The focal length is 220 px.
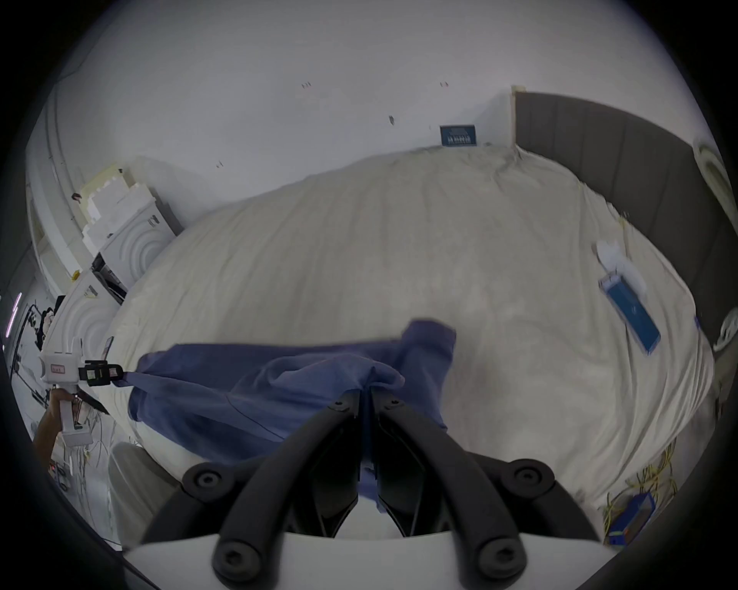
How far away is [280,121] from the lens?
79.0 cm

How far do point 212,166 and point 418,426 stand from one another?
1518 millimetres

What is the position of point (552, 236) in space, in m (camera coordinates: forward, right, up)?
(0.304, 0.342, 0.110)

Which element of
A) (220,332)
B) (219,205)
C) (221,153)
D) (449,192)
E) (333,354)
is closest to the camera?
(333,354)

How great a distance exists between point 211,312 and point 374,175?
0.645 metres

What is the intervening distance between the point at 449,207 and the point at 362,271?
0.833 ft

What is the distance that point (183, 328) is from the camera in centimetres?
38.0

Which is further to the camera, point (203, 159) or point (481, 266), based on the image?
point (203, 159)

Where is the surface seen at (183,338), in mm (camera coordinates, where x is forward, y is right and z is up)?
(358, -407, -93)

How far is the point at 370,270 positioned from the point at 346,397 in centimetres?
27.8

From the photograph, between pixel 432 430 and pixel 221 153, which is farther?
pixel 221 153

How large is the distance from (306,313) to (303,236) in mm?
240

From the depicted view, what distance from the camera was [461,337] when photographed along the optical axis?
0.813 feet

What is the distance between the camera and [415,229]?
0.405 meters

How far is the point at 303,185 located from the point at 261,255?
0.513m

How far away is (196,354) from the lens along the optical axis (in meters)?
0.308

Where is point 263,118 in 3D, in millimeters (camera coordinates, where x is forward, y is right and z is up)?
(768, -530, 884)

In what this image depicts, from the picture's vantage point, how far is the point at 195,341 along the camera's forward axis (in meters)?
0.343

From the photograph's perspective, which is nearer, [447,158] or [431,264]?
[431,264]

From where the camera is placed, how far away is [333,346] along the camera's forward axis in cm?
28.0

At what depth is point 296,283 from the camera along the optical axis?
381mm

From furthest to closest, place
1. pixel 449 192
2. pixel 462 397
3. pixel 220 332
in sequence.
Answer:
pixel 449 192 > pixel 220 332 > pixel 462 397

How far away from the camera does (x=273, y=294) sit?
14.77 inches
